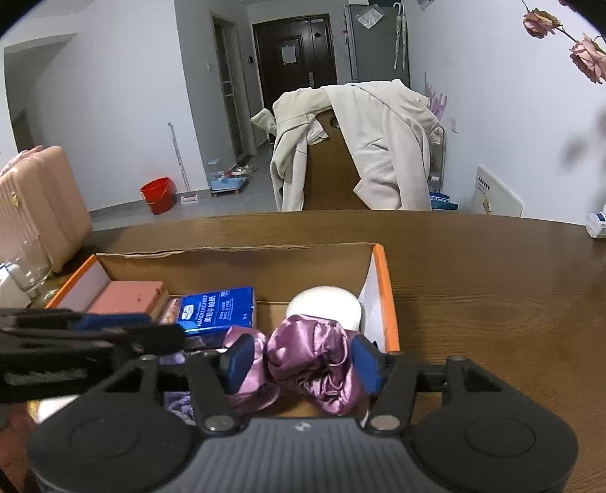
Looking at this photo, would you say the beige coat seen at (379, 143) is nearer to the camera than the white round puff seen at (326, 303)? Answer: No.
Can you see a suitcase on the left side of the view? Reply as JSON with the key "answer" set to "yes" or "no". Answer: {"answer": "yes"}
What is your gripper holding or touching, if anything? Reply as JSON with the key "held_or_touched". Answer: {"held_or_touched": "shiny purple satin fabric item"}
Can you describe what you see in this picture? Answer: A black gripper with blue fingertips is at a shiny purple satin item in an open cardboard box on a brown wooden table, with a chair draped in a light coat, a pink suitcase and a dark door beyond.
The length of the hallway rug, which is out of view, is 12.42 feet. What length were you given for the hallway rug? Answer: 12.42 feet
